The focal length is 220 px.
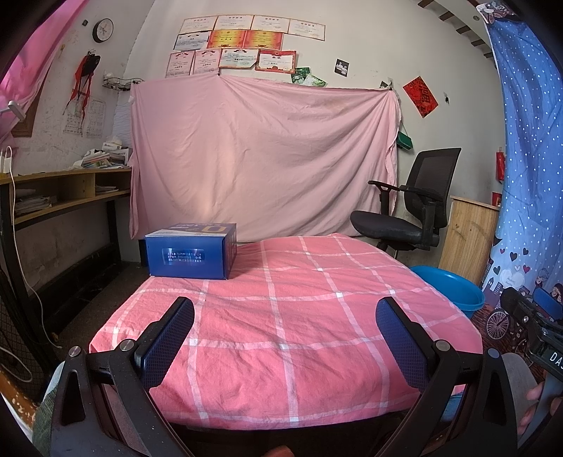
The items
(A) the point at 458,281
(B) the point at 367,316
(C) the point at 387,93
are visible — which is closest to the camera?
(B) the point at 367,316

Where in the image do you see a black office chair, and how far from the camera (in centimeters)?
(411, 207), 120.6 centimeters

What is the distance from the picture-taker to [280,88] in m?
1.19

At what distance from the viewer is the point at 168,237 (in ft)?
1.04

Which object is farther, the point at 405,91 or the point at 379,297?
the point at 405,91

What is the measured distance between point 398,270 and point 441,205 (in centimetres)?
70.1

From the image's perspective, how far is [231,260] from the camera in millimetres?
399

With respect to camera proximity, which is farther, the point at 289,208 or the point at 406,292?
the point at 289,208

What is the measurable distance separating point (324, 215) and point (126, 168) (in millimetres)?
1316

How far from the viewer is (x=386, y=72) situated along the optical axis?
47.85 inches

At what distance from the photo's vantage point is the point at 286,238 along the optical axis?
593 mm

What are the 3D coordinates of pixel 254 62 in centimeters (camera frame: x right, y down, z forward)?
(-19.7, -120.1, 111.4)

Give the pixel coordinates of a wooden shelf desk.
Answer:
(66, 190)

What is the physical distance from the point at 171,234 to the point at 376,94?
64.75 inches

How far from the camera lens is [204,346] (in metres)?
0.21

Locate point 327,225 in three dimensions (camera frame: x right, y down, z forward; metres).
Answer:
(0.301, -0.084, 1.452)

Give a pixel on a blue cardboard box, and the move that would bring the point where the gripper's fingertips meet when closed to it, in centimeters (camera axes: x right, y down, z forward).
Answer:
(191, 250), offset (-14.6, -1.3, 19.2)

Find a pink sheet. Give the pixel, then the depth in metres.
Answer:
(264,154), 1.296 metres

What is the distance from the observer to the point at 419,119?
134.6 centimetres

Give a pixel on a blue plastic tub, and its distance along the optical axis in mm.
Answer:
(454, 288), 520 mm

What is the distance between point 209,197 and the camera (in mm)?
1304

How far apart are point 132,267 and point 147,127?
102.4 centimetres
